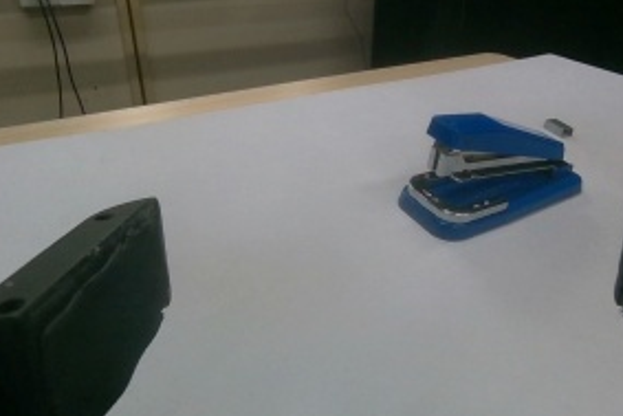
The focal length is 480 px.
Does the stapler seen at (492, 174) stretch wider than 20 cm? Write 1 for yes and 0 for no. 0
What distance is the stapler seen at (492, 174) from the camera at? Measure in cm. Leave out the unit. 30.5
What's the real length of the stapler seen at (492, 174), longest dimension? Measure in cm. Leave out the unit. 11.1
